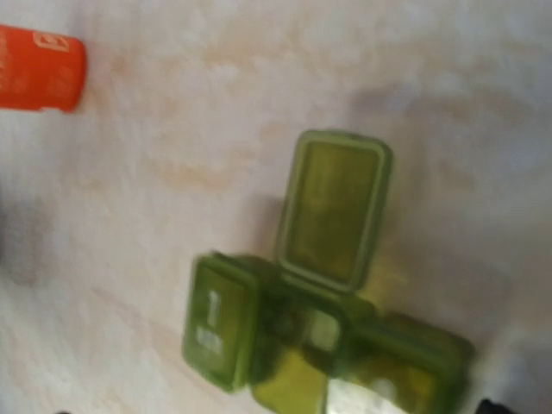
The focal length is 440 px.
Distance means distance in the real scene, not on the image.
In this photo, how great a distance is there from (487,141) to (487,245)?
0.03 meters

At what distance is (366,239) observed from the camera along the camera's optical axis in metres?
0.11

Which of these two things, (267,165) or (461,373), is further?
(267,165)

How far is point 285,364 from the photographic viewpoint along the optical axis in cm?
12.1

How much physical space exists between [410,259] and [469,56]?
0.06 m

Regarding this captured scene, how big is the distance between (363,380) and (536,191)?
60 millimetres

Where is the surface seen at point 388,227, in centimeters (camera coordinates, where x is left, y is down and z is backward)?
(-3.3, 0.6, -12.2)

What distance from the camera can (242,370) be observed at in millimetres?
129

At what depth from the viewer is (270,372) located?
125mm

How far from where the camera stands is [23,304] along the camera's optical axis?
369 millimetres

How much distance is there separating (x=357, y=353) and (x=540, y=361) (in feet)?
0.15

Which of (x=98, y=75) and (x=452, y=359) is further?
(x=98, y=75)

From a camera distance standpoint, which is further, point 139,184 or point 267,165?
point 139,184

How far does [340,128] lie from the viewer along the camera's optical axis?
0.13 metres

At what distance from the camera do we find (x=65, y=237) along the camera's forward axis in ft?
0.94

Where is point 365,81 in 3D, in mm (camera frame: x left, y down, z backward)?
(-28, -37, -126)

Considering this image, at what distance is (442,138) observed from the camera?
0.362ft
